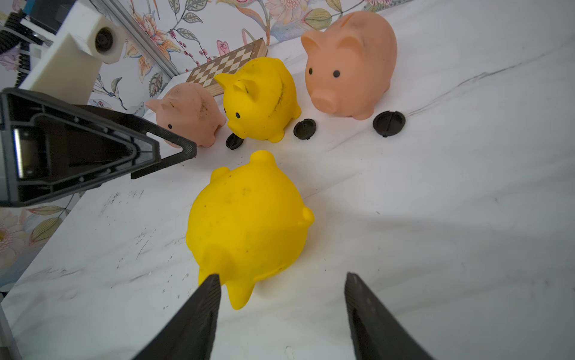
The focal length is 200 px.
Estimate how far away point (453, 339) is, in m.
0.14
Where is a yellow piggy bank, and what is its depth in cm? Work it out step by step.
Position in the image: (260, 98)
Opposite edges: (225, 112), (296, 91)
Span in pixels = √((296 - 225)² + (112 - 91)²) = 74 px
Physical span ≈ 10.5 cm
Distance = focal length · physical span / span in pixels = 200 · 10.5 / 74 = 28.4 cm
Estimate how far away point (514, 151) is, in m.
0.18
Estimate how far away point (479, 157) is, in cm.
19.5
